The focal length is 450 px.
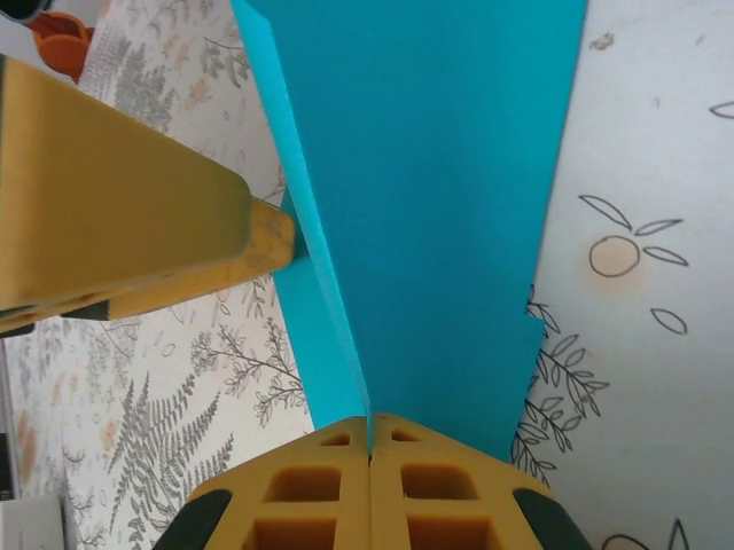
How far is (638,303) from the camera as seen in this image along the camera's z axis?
0.261ft

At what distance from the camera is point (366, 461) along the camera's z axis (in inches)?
2.84

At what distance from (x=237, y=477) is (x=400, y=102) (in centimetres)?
7.5

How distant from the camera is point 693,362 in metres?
0.073

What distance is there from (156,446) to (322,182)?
16.5cm

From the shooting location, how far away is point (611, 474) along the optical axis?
0.078 m

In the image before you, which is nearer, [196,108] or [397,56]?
[397,56]

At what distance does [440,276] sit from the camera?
0.299ft

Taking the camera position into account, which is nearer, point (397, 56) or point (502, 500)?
point (502, 500)

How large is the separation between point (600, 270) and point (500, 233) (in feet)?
0.065

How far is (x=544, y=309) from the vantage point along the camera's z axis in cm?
9.1

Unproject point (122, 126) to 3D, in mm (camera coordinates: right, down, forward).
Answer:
(-38, -23, 70)

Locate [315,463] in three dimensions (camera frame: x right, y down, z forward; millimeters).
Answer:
(-8, 30, 72)

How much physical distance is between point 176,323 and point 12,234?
151 millimetres

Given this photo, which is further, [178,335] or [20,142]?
[178,335]

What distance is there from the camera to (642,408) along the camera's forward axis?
0.076 meters

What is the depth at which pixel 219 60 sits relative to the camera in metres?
0.224
